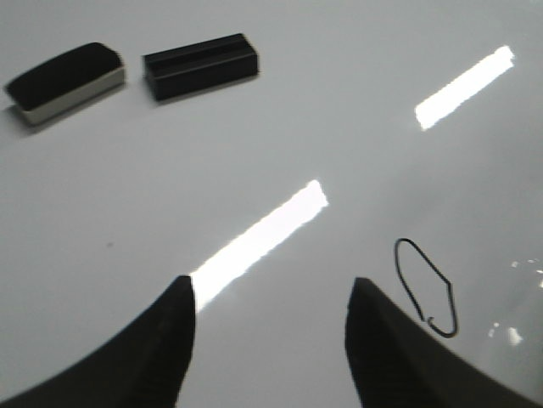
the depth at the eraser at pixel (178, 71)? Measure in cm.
45.3 centimetres

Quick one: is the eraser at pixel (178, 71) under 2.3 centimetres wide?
No

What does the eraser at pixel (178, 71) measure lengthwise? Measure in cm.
12.5 centimetres

